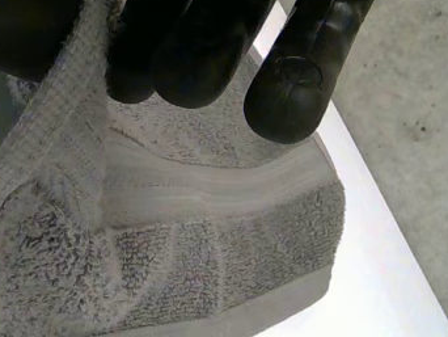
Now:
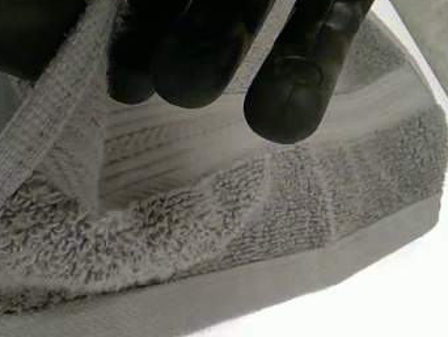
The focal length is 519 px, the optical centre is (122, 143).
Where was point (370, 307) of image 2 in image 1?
out of view
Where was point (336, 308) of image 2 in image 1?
out of view
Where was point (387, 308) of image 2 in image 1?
out of view
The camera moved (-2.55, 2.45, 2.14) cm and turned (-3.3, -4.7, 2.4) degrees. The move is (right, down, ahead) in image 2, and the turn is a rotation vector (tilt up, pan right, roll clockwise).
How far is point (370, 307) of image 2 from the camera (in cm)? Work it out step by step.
In image 1: out of view, so can't triangulate
Depth by eye ~ 25.8 cm
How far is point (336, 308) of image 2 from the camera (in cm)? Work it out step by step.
In image 1: out of view, so can't triangulate
Depth by eye ~ 23.7 cm
